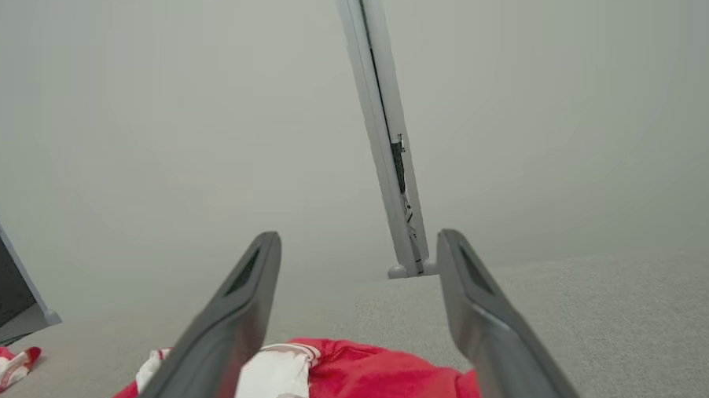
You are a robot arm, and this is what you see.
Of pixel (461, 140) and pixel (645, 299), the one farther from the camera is pixel (461, 140).
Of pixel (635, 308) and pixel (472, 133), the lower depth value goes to pixel (635, 308).
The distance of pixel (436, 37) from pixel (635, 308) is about 476 mm.
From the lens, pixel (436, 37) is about 631 mm away.
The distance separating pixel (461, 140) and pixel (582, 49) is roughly 232 mm.
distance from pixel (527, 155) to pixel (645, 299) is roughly 354 mm
